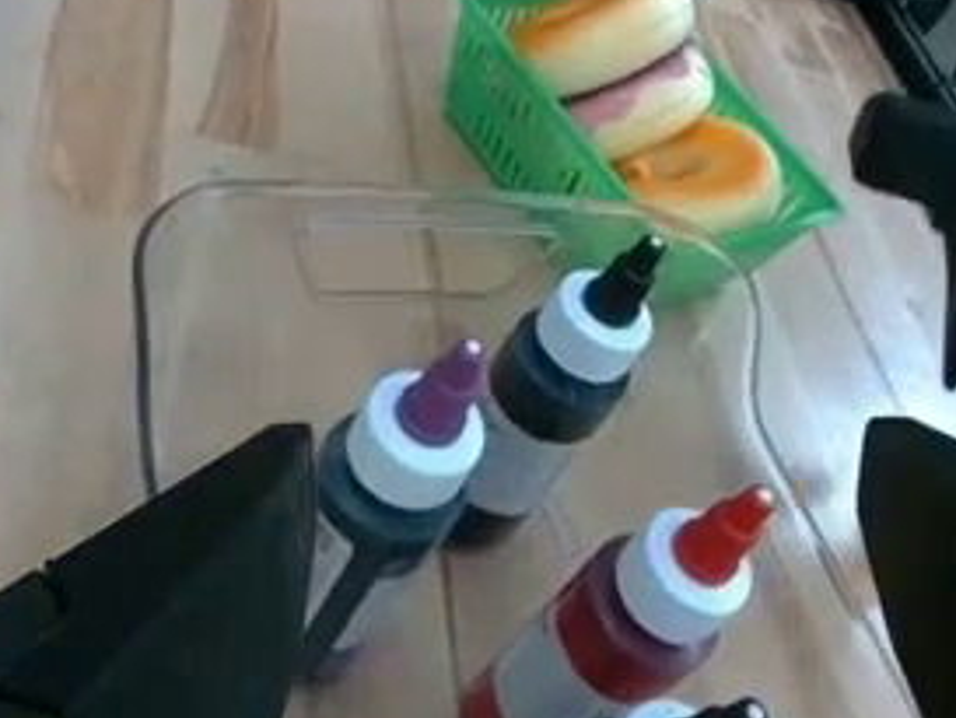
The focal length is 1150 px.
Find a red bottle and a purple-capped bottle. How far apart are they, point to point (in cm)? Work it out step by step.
Red bottle: at (621, 635), depth ≈ 25.4 cm
Purple-capped bottle: at (400, 450), depth ≈ 23.9 cm
Offset in the image plane ≈ 6.4 cm
Depth offset = 25.4 - 23.9 = 1.5 cm
Total distance = √(offset in the image plane² + depth offset²) = √(6.4² + 1.5²) = 6.6 cm
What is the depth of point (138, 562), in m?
0.076
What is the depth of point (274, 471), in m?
0.093
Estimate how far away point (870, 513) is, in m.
0.104
